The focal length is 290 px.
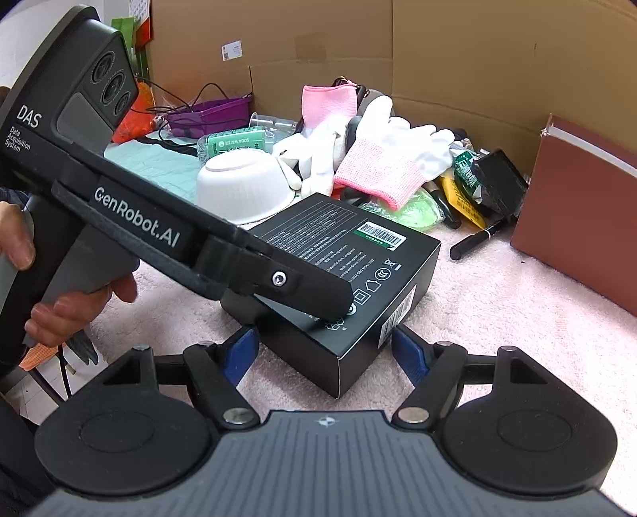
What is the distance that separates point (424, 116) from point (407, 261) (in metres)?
0.34

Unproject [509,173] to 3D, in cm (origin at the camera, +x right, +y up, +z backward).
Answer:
(21.7, 9.9, -29.0)

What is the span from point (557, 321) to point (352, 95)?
31.2 cm

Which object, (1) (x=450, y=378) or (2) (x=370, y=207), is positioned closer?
(1) (x=450, y=378)

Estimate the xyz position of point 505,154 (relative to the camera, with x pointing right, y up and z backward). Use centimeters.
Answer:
(24.8, 14.2, -33.5)

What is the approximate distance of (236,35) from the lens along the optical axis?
0.51 m

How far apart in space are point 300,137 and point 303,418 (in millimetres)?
345

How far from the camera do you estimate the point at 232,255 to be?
0.232ft

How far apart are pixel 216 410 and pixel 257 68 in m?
0.66

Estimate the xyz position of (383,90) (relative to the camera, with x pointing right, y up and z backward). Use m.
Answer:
(0.093, 0.264, -0.408)

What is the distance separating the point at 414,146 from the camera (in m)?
0.29

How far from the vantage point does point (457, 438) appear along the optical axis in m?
0.05

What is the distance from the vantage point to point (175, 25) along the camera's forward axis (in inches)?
23.69

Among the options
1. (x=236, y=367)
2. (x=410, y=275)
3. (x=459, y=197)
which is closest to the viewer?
(x=236, y=367)

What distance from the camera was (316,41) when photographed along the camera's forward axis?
0.42 metres

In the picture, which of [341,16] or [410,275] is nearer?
[410,275]

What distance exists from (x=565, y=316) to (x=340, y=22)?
50.2 cm

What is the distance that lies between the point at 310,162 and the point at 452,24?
11.15 inches

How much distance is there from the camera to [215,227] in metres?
0.07

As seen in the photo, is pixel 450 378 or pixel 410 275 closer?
pixel 450 378

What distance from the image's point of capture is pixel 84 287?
0.353 feet

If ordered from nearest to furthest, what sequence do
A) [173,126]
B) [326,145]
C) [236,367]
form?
[236,367] < [326,145] < [173,126]

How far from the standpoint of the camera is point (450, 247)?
23.5 cm
